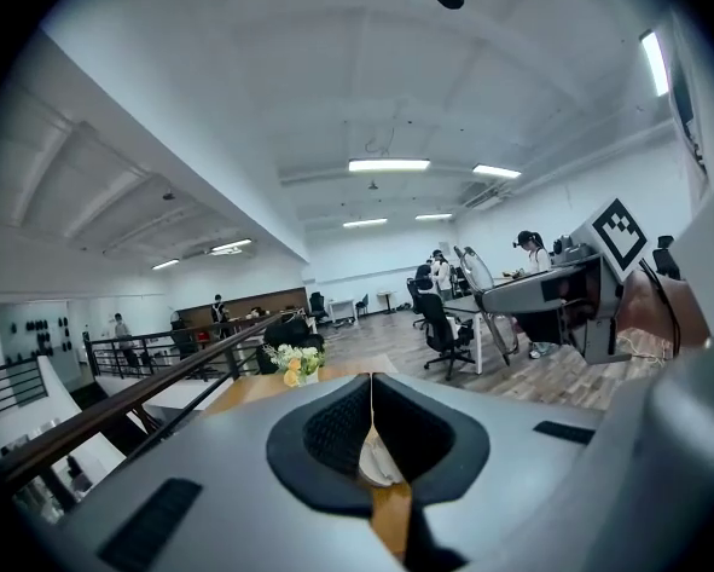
what is distance of the spot at 321,370 to the camera
I need it in m. A rough figure will do.
1.0 m.
Is the spot at 499,200 further away from the camera than the spot at 442,130? (yes/no)
yes
The spot at 388,145 and the spot at 423,304: which is further from the camera?
The more distant is the spot at 388,145.
From where the camera sits, does the spot at 326,264 lie nearer than the spot at 413,146? (yes/no)
no
